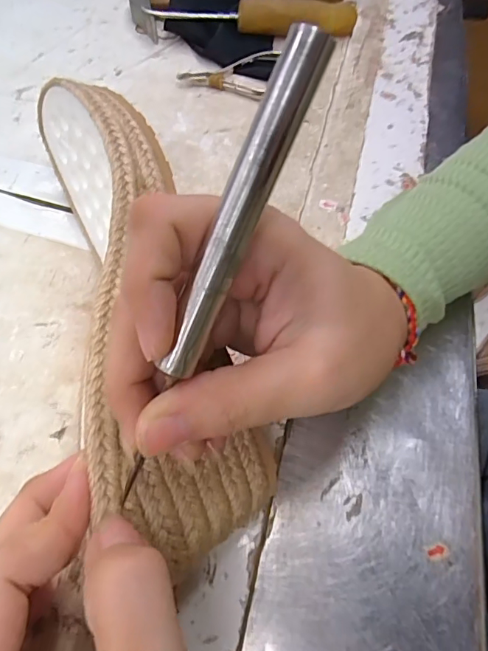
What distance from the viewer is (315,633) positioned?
210mm

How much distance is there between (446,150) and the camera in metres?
0.356

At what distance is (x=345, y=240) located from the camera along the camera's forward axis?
0.942 ft

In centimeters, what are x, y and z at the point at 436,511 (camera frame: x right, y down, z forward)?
(8.5, 8.0, 23.2)

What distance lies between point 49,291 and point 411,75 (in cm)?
33.2

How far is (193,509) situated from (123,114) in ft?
0.555

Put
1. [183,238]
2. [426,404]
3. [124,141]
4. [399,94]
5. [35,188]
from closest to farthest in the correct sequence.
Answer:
[183,238] < [124,141] < [426,404] < [35,188] < [399,94]

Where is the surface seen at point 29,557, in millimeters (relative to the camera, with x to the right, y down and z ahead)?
(-58, 61, 136)

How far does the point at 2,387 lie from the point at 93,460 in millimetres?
99

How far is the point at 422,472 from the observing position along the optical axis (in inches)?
9.42

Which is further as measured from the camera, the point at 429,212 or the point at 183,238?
the point at 429,212

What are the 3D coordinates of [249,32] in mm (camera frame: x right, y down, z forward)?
(5, -257, 380)

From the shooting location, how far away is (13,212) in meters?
0.283

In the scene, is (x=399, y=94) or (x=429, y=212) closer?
(x=429, y=212)

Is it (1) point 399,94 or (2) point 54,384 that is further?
(1) point 399,94

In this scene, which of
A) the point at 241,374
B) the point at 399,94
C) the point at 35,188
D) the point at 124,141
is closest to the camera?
the point at 241,374

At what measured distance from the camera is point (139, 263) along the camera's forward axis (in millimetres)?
125

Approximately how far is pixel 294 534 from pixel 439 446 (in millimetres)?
82

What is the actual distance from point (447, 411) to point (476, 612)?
0.082m

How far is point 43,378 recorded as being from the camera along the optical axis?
0.763ft

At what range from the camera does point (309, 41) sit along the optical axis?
0.109 metres

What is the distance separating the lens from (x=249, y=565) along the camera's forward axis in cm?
20.3

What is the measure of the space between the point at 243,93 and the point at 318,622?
13.00 inches
